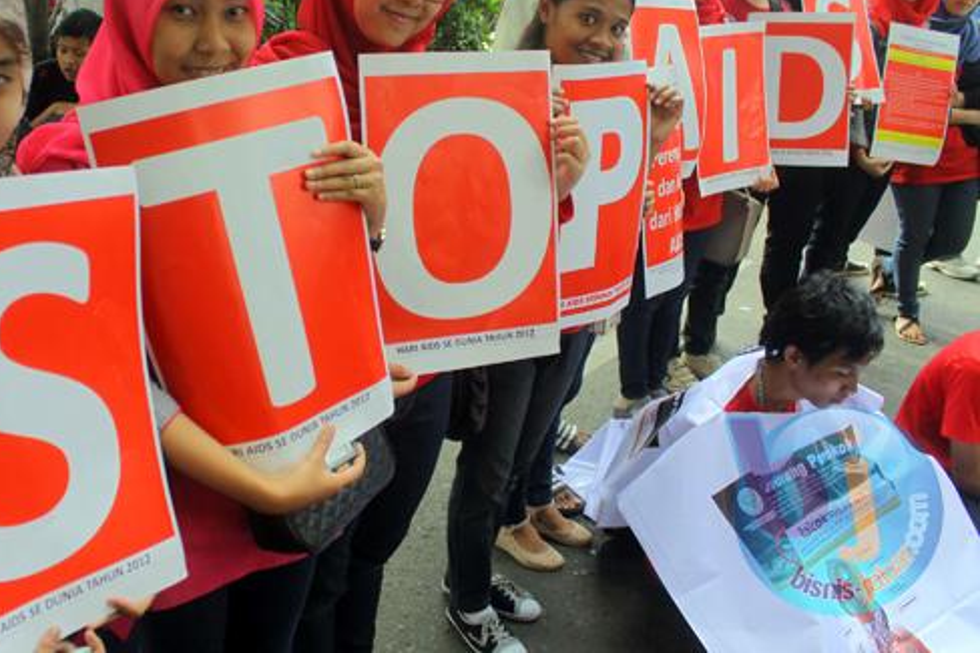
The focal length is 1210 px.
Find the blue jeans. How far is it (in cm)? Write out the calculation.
Position in the image: (499, 467)
Edge pixels: (450, 603), (563, 338)
Span in the image = √((563 - 450)² + (603 - 338)²) = 288 px
Physical span ≈ 64.9 cm
Distance from the camera = focal length × physical span / span in the image = 1210 × 64.9 / 288 = 272.7 cm
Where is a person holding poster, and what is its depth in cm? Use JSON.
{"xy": [573, 41], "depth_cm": 264.4}
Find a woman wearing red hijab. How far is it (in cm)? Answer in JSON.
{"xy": [665, 312], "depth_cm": 379.0}
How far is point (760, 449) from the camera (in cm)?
263.7
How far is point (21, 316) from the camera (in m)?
1.676
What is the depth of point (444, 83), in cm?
221.9
